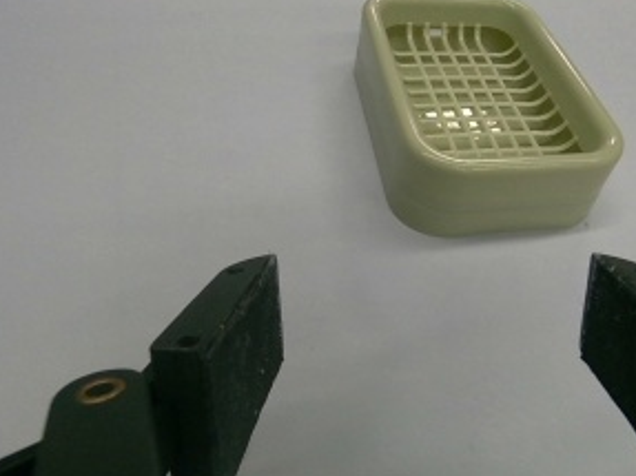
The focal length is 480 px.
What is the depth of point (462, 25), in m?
0.24
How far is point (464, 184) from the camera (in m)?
0.17
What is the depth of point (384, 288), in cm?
16.6
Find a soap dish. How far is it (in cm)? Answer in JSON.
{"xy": [484, 116], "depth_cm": 20.3}
